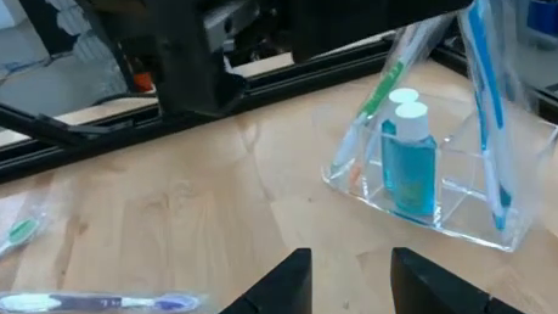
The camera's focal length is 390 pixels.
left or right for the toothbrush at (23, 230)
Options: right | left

left

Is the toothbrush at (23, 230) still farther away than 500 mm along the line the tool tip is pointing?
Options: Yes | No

No

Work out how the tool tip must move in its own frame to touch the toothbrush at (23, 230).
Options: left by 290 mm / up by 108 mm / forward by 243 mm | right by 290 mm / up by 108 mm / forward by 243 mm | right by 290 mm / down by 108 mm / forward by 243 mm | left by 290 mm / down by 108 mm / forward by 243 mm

left by 290 mm / down by 108 mm / forward by 243 mm

